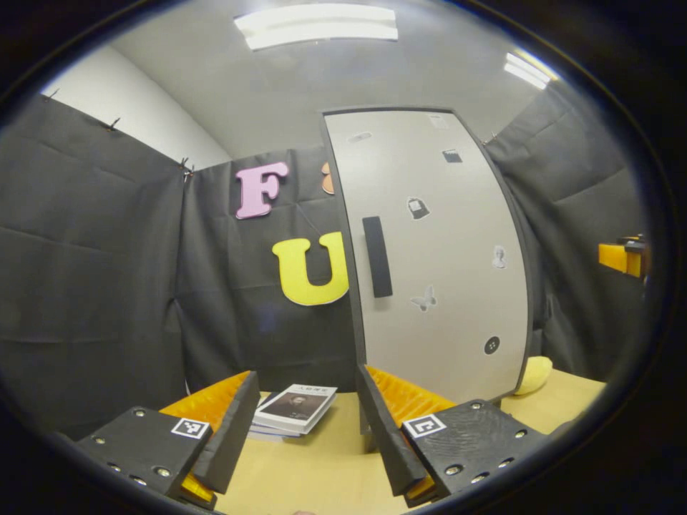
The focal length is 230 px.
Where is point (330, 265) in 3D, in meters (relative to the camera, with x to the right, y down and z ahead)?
(-0.054, 0.038, 1.006)

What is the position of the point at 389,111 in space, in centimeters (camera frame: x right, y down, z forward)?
(15.4, -46.8, 51.8)

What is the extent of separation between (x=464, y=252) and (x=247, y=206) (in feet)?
3.492

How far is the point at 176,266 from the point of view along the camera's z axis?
0.947 meters

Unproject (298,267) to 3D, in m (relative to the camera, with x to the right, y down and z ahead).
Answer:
(-0.200, 0.052, 0.993)

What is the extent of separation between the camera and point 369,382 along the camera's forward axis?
0.392 feet

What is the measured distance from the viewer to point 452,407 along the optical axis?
0.074 meters

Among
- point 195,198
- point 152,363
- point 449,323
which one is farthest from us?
point 195,198

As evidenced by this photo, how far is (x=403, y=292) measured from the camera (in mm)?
411

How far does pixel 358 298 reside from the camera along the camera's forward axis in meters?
0.424

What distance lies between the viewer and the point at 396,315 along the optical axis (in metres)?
0.407

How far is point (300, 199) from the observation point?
1.117 m

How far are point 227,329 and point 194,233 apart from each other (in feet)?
1.961

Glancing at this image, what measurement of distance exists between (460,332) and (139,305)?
1117 millimetres

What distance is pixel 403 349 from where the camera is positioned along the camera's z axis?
0.393 m

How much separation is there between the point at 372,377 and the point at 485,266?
368mm

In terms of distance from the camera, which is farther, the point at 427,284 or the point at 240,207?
the point at 240,207

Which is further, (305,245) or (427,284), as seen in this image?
(305,245)

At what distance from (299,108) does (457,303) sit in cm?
262.2

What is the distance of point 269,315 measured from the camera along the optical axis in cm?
94.0

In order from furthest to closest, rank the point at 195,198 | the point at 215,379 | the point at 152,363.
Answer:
1. the point at 195,198
2. the point at 215,379
3. the point at 152,363

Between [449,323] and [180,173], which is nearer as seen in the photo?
[449,323]

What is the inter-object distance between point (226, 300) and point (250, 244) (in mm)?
333
